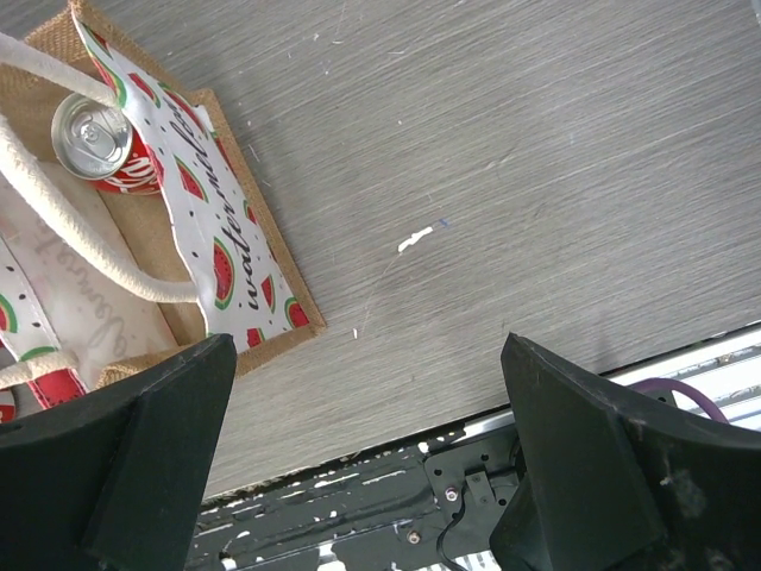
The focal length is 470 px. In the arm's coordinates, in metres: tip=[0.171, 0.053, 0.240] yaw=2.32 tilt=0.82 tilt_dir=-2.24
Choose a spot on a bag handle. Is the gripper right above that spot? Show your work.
Bag handle: pixel (19, 167)
Spot straight below the gripper: (418, 293)
Gap right in the image ~ -0.107 m
Gap up in the image ~ 0.057 m
Image right, in the arm's axes = (cos(yaw), sin(yaw)) = (cos(2.32), sin(2.32)) = (-0.681, 0.732)
Image up, in the arm's axes = (-sin(yaw), cos(yaw)) = (-0.732, -0.681)
Move = gap right * image right + gap up * image up = -0.107 * (-0.681, 0.732) + 0.057 * (-0.732, -0.681) = (0.031, -0.117) m
Target = tip + move = (0.171, 0.053) + (0.031, -0.117) = (0.202, -0.064) m
Length of the move = sqrt(0.031**2 + (-0.117)**2) = 0.121 m
Lined up (within 0.02 m)? 0.121 >= 0.02, so no
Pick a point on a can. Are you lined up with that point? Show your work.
Can: pixel (99, 148)
Spot straight below the gripper: (418, 293)
Gap right in the image ~ -0.185 m
Gap up in the image ~ 0.096 m
Image right, in the arm's axes = (cos(yaw), sin(yaw)) = (cos(2.32), sin(2.32)) = (-0.681, 0.732)
Image up, in the arm's axes = (-sin(yaw), cos(yaw)) = (-0.732, -0.681)
Move = gap right * image right + gap up * image up = -0.185 * (-0.681, 0.732) + 0.096 * (-0.732, -0.681) = (0.056, -0.201) m
Target = tip + move = (0.171, 0.053) + (0.056, -0.201) = (0.227, -0.148) m
Length of the move = sqrt(0.056**2 + (-0.201)**2) = 0.209 m
Lined up (within 0.02 m)? 0.209 >= 0.02, so no
